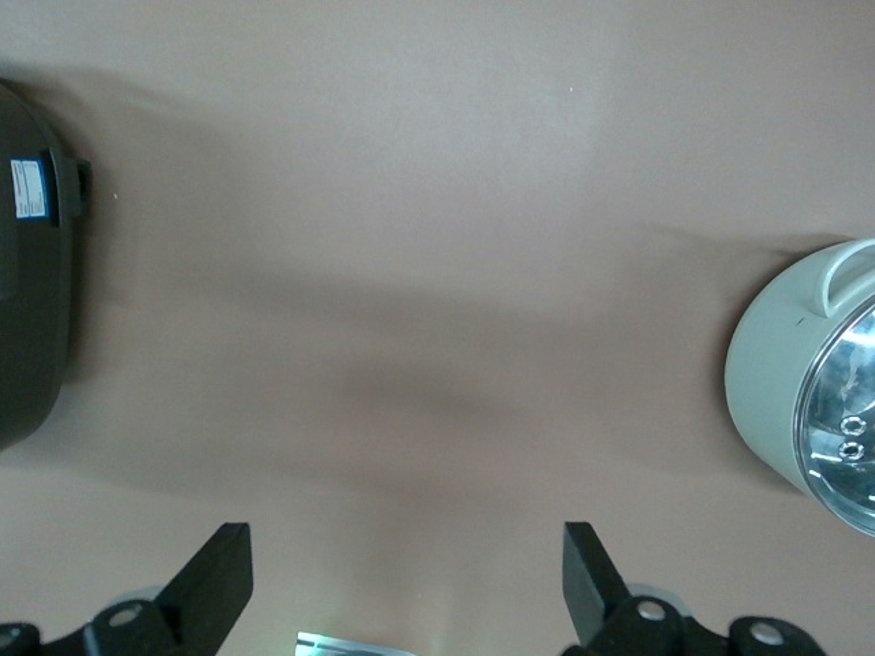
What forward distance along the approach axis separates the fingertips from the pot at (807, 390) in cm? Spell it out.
twenty-five centimetres
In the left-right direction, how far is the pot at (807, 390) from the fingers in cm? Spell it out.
right: thirty centimetres
